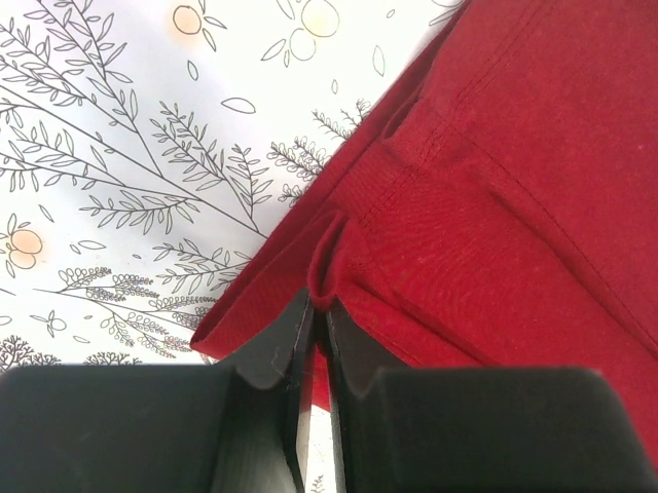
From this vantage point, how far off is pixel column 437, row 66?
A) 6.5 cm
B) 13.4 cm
B
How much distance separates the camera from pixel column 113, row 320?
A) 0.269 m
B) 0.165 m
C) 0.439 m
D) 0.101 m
B
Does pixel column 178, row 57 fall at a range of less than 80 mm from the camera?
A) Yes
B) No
B
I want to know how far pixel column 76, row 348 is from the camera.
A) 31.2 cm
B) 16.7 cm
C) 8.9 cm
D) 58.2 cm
B
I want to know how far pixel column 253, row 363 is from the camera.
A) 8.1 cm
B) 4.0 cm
A
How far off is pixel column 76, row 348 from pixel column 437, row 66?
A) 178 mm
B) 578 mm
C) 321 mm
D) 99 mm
A
